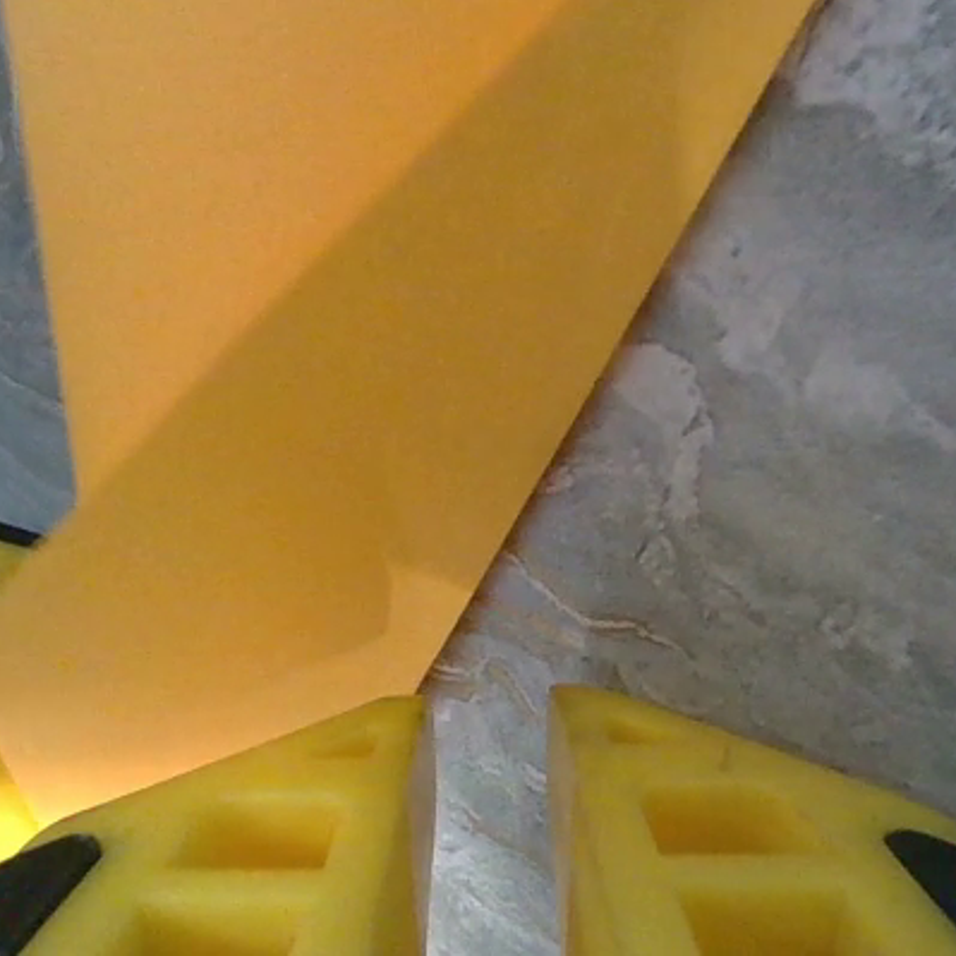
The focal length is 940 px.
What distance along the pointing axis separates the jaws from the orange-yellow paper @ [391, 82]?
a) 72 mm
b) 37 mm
b
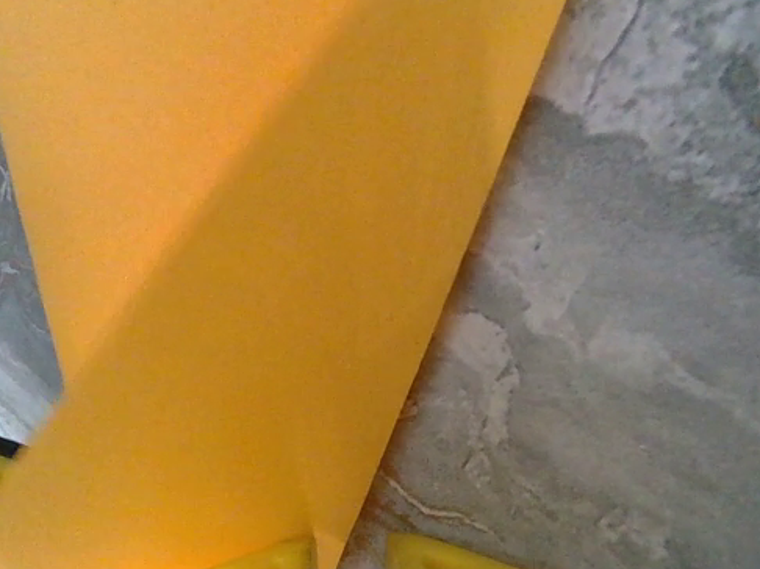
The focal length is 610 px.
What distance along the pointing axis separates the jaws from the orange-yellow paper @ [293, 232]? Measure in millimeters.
13 mm
